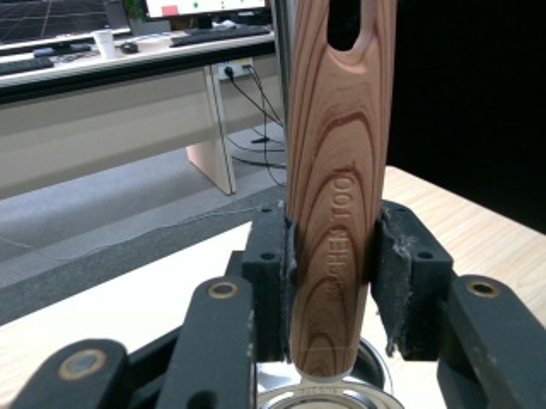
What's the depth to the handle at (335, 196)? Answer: approx. 0.09 meters
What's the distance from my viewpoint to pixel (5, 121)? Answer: approx. 1.40 meters
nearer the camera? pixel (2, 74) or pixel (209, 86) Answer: pixel (2, 74)
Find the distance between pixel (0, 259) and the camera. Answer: approx. 1.72 meters
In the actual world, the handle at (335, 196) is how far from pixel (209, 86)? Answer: approx. 1.73 meters
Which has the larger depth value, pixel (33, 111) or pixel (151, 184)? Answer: pixel (151, 184)
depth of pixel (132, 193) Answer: approx. 2.15 meters
